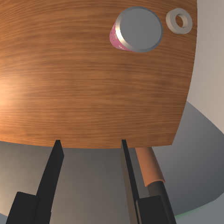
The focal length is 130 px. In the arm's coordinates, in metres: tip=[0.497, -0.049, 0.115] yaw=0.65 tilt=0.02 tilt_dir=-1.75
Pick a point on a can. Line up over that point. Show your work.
Can: at (137, 30)
Where the gripper would land: (98, 86)
Gap right in the image: about 0.045 m
Gap up in the image: about 0.102 m
Image right, in the arm's axes = (cos(yaw), sin(yaw)) = (cos(0.65), sin(0.65)) = (0.796, 0.605)
Image up, in the arm's axes = (-sin(yaw), cos(yaw)) = (-0.605, 0.796)
Move = gap right * image right + gap up * image up = 0.045 * (0.796, 0.605) + 0.102 * (-0.605, 0.796) = (-0.026, 0.108) m
New position = tip + move = (0.497, -0.049) + (-0.026, 0.108) = (0.471, 0.059) m
Length of the move = sqrt((-0.026)^2 + 0.108^2) = 0.111 m
Lined up to begin with (within 0.02 m)? 0.111 >= 0.02, so no
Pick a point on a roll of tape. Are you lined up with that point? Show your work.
Roll of tape: at (184, 18)
Where the gripper would land: (98, 86)
Gap right in the image: about 0.184 m
Gap up in the image: about 0.169 m
Image right, in the arm's axes = (cos(yaw), sin(yaw)) = (cos(0.65), sin(0.65)) = (0.796, 0.605)
Image up, in the arm's axes = (-sin(yaw), cos(yaw)) = (-0.605, 0.796)
Move = gap right * image right + gap up * image up = 0.184 * (0.796, 0.605) + 0.169 * (-0.605, 0.796) = (0.044, 0.246) m
New position = tip + move = (0.497, -0.049) + (0.044, 0.246) = (0.541, 0.197) m
Length of the move = sqrt(0.044^2 + 0.246^2) = 0.250 m
Lined up (within 0.02 m)? 0.250 >= 0.02, so no
